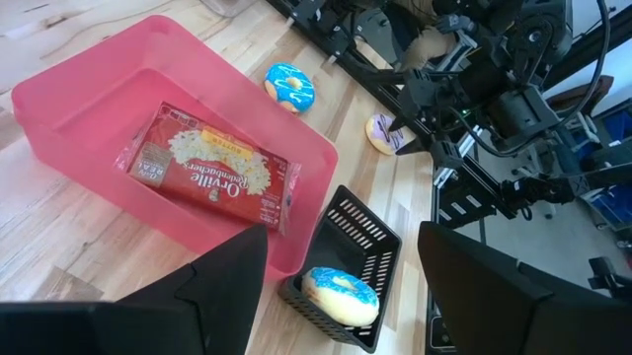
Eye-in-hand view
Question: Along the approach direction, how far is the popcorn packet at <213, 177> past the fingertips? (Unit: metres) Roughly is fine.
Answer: 0.22 m along the approach axis.

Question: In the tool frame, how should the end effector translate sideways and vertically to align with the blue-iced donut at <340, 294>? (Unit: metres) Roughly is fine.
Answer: To center the blue-iced donut at <340, 294> on the tool axis, the gripper moves 0.01 m to the right and 0.15 m down.

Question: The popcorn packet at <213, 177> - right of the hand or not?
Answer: No.

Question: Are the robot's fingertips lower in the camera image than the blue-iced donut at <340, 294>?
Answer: No.

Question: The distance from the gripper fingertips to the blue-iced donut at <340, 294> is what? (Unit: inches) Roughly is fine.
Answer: The fingertips are 9 in from the blue-iced donut at <340, 294>.

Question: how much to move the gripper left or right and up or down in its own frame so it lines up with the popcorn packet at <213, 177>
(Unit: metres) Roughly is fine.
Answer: The alignment correction needed for the popcorn packet at <213, 177> in the end effector's frame is 0.12 m to the left and 0.06 m down.

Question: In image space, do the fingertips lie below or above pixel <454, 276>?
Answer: In the camera image, the fingertips are above pixel <454, 276>.

